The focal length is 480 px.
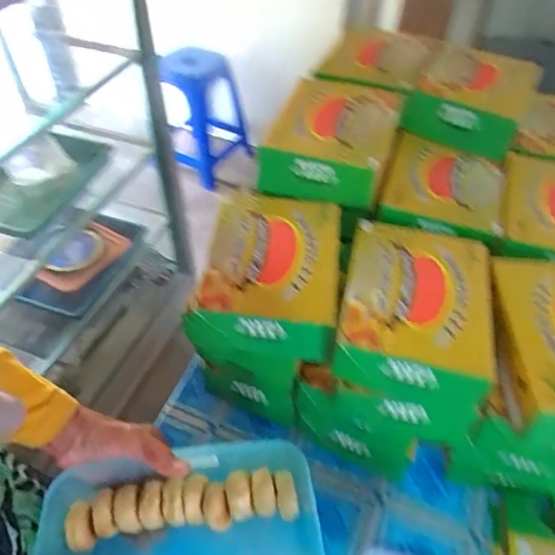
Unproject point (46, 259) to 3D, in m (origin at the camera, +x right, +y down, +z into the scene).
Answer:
(-0.530, -0.042, 1.100)

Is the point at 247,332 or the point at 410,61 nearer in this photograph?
the point at 247,332

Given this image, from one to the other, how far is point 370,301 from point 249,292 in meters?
0.11

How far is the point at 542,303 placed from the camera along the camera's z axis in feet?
1.37

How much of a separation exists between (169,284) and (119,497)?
37.29 inches

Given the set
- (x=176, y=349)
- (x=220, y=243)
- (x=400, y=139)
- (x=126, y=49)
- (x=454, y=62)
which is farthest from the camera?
(x=176, y=349)

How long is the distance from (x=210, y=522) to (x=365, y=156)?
38.7cm

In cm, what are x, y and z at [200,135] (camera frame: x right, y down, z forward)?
(-33.9, -62.8, 211.9)

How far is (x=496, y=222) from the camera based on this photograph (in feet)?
1.64

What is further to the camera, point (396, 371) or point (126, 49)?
point (126, 49)

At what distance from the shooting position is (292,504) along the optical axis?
1.490ft

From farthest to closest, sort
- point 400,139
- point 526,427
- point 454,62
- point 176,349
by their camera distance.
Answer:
point 176,349 > point 454,62 > point 400,139 > point 526,427

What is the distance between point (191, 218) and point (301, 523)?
1444 millimetres

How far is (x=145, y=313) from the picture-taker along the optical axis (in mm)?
1381

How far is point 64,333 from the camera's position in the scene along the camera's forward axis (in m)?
1.06

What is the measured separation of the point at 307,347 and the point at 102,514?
0.25 metres

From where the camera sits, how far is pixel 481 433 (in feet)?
1.38

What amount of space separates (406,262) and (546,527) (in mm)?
302

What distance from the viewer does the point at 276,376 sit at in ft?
1.65

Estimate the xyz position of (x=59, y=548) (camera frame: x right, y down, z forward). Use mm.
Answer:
(-197, 245, 433)

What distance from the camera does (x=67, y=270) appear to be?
3.675 ft

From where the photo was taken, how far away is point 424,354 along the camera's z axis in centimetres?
38.8
